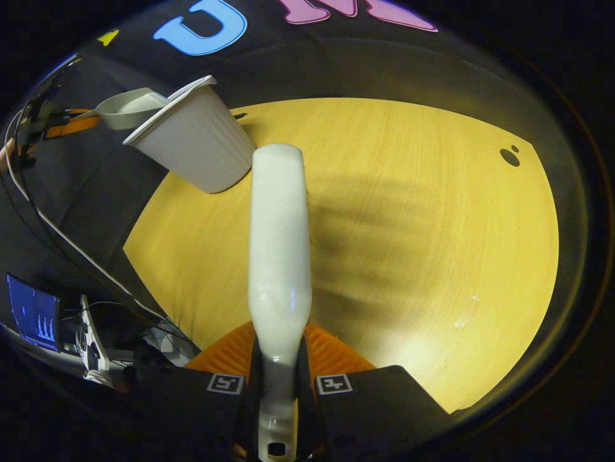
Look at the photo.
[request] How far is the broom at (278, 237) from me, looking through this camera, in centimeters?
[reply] 10.6
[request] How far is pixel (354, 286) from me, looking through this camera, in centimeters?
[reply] 27.9
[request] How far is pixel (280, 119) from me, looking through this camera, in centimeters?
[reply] 50.9
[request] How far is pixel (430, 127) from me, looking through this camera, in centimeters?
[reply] 34.5
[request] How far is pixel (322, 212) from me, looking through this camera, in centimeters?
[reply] 34.5
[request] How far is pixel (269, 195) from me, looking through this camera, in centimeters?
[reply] 11.4
